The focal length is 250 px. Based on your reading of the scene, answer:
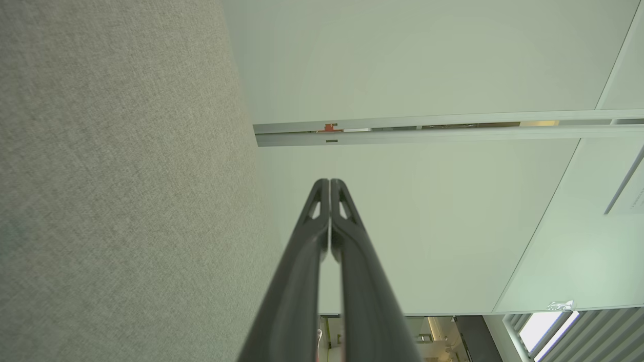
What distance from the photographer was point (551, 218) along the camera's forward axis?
85.6 centimetres

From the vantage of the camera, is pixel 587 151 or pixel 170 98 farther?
pixel 587 151

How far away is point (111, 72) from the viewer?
0.152 m

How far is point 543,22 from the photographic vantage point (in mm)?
530

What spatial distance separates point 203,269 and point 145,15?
228mm

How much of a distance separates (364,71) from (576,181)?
30.57 inches

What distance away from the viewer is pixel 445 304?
3.740 feet

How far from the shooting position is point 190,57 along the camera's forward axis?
234 mm

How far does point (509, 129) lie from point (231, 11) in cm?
79.9

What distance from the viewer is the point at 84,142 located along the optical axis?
5.41 inches

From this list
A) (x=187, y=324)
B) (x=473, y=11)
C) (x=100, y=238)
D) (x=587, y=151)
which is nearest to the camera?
(x=100, y=238)

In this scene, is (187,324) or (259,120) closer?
(187,324)

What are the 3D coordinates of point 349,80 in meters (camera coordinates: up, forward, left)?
(0.264, 0.645, -0.073)

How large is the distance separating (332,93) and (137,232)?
0.587 meters

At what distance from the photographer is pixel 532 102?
2.088ft

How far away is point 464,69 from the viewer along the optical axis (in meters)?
0.604

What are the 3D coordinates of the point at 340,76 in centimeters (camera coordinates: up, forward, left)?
(27.4, 64.0, -4.8)

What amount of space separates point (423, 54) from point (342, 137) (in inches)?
11.74

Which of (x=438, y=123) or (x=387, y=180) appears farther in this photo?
(x=387, y=180)

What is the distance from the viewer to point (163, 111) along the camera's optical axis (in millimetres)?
199

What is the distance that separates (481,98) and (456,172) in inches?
9.20

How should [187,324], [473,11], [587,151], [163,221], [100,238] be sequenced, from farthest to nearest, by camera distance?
[587,151]
[473,11]
[187,324]
[163,221]
[100,238]

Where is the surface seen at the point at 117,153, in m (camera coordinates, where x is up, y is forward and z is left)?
(0.018, 0.158, 0.134)
